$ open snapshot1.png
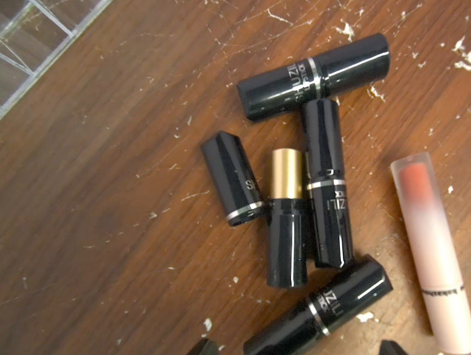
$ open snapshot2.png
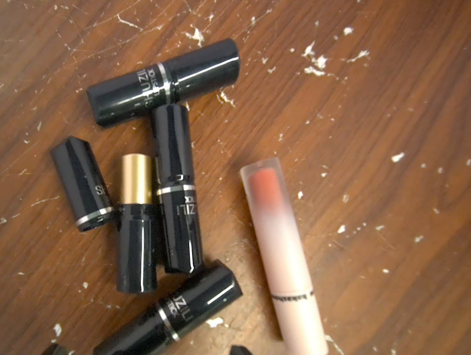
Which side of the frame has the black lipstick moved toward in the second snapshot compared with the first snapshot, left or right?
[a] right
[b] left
[b] left
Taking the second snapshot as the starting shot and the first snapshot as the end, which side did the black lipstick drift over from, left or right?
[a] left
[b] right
[a] left
